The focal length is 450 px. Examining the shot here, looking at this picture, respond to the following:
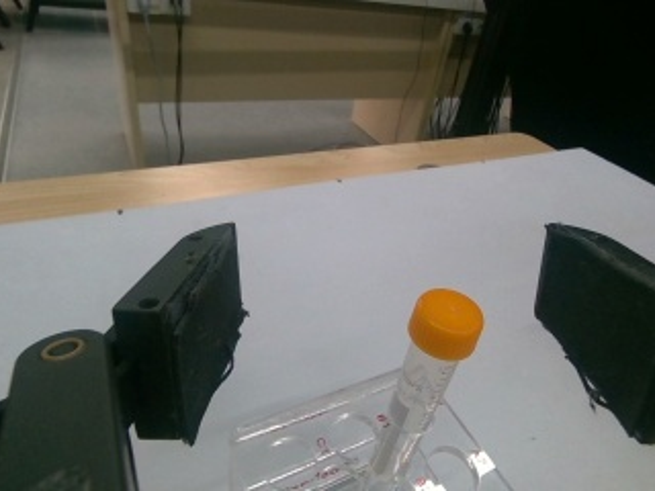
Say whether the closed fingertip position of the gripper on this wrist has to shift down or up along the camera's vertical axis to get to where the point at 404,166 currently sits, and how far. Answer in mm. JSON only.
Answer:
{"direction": "up", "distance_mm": 98}

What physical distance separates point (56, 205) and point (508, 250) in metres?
0.393

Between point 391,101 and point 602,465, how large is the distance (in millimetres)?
1893

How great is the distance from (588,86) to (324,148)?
119.2 cm

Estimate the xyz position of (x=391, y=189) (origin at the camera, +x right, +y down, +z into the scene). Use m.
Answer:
(0.066, -0.057, 0.448)

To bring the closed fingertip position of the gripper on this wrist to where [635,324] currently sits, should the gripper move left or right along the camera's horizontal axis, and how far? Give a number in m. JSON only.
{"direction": "right", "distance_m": 0.041}

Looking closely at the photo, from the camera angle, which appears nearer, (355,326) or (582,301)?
(582,301)

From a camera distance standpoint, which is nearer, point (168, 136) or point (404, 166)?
point (404, 166)

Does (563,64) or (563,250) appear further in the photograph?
(563,64)

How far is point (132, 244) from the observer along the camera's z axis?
327mm

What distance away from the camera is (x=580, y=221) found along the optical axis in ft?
1.457

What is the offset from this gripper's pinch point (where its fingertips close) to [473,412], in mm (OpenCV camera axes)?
(69, 92, 136)

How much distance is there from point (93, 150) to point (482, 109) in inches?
61.96

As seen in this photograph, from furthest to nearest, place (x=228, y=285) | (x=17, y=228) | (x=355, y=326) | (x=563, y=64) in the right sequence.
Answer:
(x=563, y=64) > (x=17, y=228) > (x=355, y=326) > (x=228, y=285)

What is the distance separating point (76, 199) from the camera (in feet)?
1.304

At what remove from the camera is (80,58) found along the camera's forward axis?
2.853 m

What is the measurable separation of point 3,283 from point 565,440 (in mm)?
346

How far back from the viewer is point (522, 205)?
45.5 cm

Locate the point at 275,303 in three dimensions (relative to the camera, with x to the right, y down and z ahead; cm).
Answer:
(-3.4, 3.9, 29.7)

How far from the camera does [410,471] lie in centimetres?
14.8

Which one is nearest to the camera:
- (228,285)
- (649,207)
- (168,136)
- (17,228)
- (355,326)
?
(228,285)

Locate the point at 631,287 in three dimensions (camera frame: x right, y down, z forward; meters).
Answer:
(0.055, 0.008, 0.077)

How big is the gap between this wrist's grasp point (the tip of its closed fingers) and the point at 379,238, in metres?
0.265

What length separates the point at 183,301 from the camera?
0.072 metres

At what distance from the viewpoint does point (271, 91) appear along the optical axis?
159.1 centimetres

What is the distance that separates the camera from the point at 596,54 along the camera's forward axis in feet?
3.831

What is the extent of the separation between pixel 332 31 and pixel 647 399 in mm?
1666
